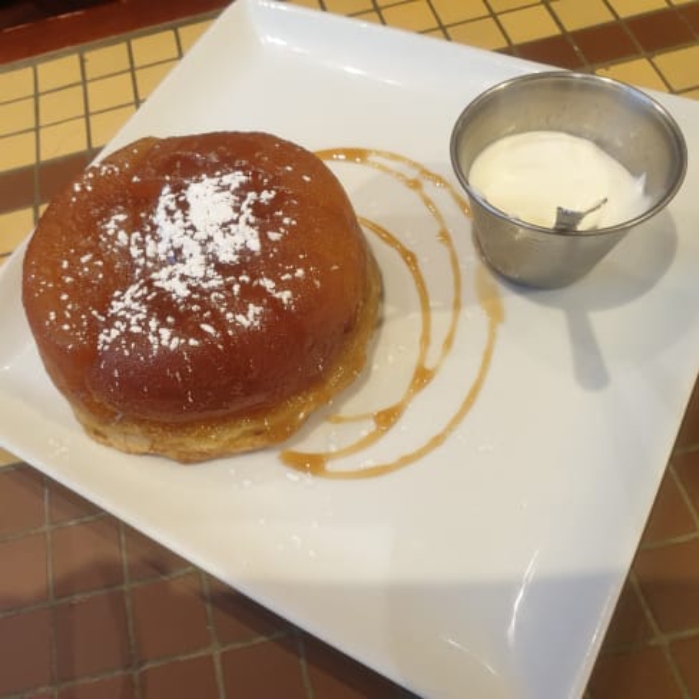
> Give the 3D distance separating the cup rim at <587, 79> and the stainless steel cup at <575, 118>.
Best guess: 12 millimetres.
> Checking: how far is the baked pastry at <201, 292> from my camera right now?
I'd say 276 millimetres.
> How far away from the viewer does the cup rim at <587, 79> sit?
Its depth is about 306 millimetres.
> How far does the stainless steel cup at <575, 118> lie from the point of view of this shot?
Its depth is about 312 millimetres.
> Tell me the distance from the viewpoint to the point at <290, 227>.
It's roughly 284 millimetres from the lens.
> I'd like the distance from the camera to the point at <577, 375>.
Roughly 291 millimetres from the viewpoint.
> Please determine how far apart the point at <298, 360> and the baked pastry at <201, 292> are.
Estimated: 31 millimetres.
